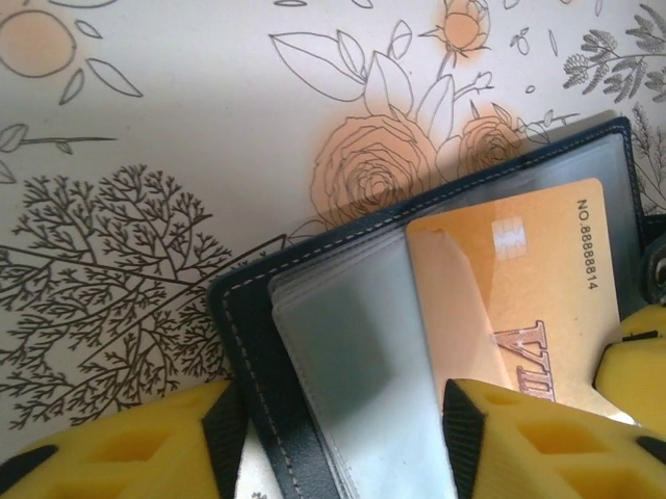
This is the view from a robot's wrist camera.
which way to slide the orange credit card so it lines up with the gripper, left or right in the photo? left
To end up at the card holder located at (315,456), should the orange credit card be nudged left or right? left
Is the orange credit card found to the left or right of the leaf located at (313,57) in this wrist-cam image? right
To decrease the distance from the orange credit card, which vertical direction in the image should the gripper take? up
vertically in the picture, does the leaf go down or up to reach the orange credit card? down
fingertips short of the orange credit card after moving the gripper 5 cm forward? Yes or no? no
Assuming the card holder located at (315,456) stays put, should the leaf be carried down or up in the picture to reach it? down
